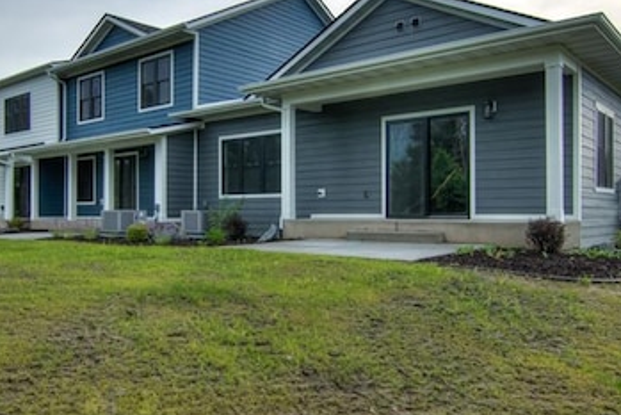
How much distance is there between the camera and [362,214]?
38.2 feet

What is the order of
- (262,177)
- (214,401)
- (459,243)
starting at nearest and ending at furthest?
(214,401)
(459,243)
(262,177)

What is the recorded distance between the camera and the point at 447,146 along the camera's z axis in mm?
10790

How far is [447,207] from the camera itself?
10.7m

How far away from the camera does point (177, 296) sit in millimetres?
5092

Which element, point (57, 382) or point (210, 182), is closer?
point (57, 382)

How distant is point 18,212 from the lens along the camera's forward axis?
66.8 ft

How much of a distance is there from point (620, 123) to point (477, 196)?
423 centimetres

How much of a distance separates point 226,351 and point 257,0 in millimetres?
14408

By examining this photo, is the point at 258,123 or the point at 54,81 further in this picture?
the point at 54,81

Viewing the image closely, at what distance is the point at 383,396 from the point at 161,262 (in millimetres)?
4798

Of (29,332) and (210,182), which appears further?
(210,182)

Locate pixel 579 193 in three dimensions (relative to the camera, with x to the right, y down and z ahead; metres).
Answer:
(4.15, -0.23, 9.43)

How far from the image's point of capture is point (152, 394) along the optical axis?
3.23 metres

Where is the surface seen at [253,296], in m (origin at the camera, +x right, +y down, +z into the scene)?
(-0.53, 0.81, 5.16)

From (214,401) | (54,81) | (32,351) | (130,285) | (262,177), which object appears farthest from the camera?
(54,81)

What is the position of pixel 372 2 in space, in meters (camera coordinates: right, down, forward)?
(1.20, -4.07, 11.52)

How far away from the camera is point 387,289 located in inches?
216

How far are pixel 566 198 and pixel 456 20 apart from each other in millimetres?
3783

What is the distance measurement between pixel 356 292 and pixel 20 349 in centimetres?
288

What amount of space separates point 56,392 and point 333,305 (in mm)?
2383

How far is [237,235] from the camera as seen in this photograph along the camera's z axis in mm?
12894

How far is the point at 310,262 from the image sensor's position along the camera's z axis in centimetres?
724
